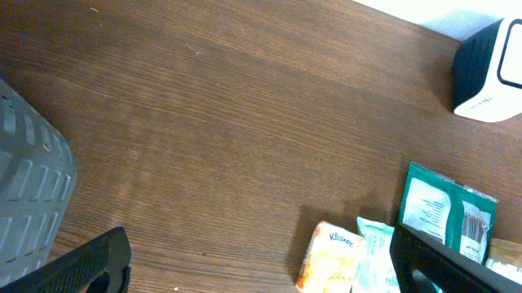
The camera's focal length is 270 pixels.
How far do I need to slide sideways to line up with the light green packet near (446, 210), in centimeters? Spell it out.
Twenty-four centimetres to the right
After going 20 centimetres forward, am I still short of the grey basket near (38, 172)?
No
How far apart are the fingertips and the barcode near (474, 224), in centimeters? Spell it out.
Thirty-eight centimetres
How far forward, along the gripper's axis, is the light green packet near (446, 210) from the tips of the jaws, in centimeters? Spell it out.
Twenty centimetres
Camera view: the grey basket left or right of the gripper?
Left
